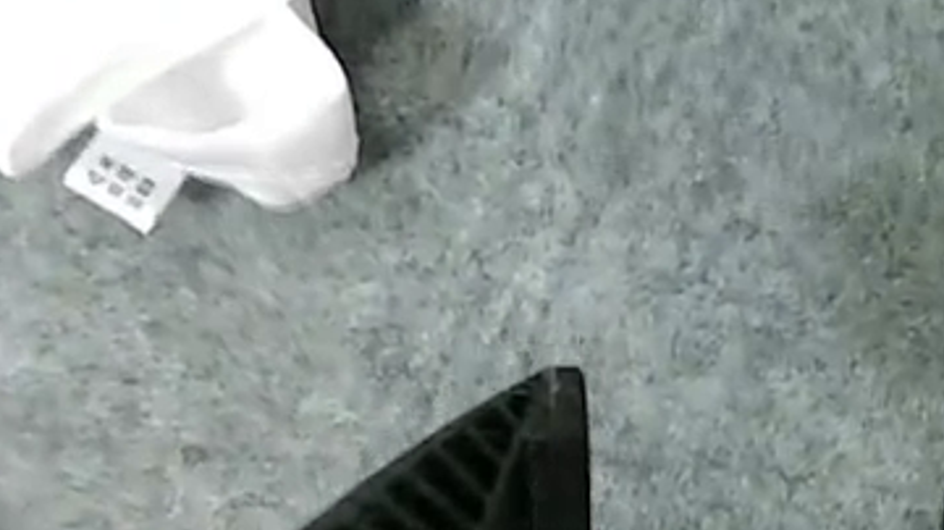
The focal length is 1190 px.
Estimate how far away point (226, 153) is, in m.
0.153
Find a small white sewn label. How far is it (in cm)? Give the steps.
Position in the image: (129, 182)
Edge pixels: (82, 151), (167, 203)
Span in the image = sqrt((167 - 82)^2 + (203 - 151)^2) = 100 px
Real span ≈ 1.4 cm
Distance = focal length * real span / span in the image = 1190 * 1.4 / 100 = 16.7 cm
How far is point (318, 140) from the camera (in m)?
0.155
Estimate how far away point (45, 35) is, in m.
0.145
